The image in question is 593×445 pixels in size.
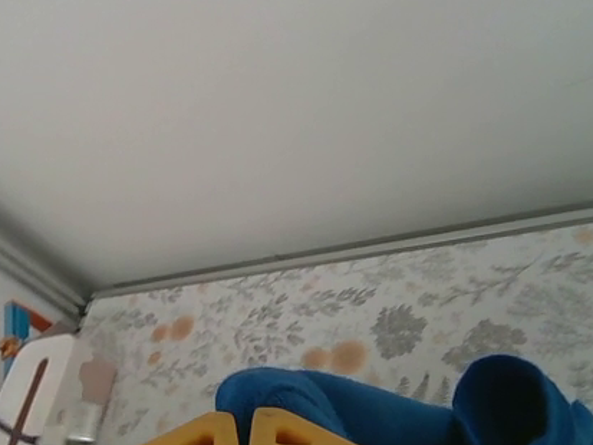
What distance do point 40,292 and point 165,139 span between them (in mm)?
441

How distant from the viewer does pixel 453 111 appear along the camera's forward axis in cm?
53.5

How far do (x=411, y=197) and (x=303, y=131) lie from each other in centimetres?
14.4

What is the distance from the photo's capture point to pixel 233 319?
0.73m

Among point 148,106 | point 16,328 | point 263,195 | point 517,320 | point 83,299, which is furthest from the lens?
point 83,299

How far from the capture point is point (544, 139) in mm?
542

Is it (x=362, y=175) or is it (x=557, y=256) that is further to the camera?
(x=362, y=175)

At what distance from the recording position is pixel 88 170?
0.71m

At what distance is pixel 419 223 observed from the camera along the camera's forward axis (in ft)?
2.20

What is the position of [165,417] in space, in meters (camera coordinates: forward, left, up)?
(0.681, 0.162, -0.241)

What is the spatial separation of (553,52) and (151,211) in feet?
1.67

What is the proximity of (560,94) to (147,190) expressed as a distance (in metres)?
0.48

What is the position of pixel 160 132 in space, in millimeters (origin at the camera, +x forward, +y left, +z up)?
(632, 155, 102)

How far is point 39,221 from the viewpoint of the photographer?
84.5 centimetres

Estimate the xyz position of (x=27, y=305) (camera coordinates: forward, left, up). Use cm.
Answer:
(89.5, 44.5, -13.7)

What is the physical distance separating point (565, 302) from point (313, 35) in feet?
1.08

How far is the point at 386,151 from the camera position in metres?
0.59

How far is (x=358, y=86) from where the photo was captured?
1.746ft

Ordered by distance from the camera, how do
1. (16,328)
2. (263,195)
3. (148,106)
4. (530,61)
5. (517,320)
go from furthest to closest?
(16,328), (263,195), (148,106), (517,320), (530,61)

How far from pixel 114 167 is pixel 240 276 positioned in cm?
22.3

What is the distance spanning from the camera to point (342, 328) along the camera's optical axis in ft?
2.09

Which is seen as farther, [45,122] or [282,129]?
[45,122]

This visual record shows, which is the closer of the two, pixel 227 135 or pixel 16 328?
pixel 227 135
